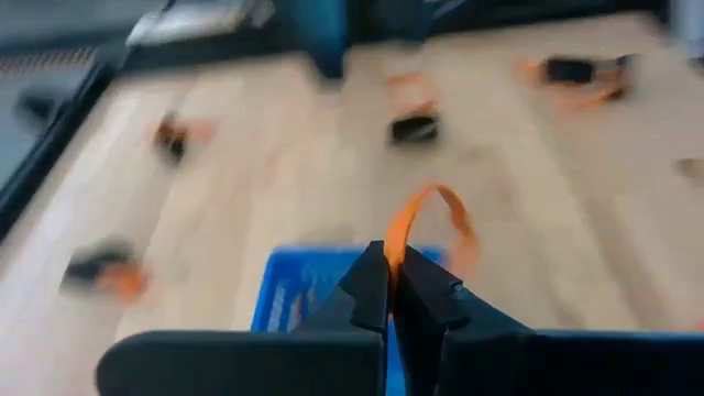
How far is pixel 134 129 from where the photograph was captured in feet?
1.412

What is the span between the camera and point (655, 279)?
0.816 feet

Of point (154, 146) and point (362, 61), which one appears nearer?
point (154, 146)

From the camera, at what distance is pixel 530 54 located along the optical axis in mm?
424

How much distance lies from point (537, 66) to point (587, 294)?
27.8 centimetres

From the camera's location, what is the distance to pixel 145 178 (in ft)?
1.231

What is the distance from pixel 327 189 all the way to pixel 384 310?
275 mm

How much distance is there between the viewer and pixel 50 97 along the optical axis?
0.464 metres

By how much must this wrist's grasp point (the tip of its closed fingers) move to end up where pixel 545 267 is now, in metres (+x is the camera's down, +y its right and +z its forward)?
(0.031, 0.132, 0.155)

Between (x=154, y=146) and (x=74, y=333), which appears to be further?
(x=154, y=146)

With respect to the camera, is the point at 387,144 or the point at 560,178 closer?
the point at 560,178

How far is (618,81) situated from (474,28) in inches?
7.28

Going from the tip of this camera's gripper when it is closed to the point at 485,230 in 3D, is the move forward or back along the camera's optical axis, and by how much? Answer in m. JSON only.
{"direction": "forward", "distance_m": 0.180}

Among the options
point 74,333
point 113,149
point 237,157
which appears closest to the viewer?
point 74,333

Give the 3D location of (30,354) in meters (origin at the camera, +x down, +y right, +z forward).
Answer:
(0.118, -0.250, 0.272)

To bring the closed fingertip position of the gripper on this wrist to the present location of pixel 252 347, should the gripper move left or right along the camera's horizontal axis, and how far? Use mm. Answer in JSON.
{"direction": "left", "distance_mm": 20}

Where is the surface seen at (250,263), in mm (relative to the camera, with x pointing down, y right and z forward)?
(52, -88, 298)

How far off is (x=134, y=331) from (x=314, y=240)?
15.5 centimetres

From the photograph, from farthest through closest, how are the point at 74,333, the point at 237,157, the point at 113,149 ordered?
the point at 113,149 > the point at 237,157 > the point at 74,333

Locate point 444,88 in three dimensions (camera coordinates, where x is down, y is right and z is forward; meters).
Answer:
(-0.129, 0.103, 0.405)

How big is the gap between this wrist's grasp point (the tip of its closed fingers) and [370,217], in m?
0.202

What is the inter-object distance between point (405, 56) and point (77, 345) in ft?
1.461

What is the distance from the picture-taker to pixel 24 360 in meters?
0.270

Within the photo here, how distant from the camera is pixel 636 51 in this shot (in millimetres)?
403

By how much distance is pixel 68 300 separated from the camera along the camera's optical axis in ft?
0.974

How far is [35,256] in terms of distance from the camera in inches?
12.97

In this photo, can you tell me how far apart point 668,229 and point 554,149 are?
4.24 inches
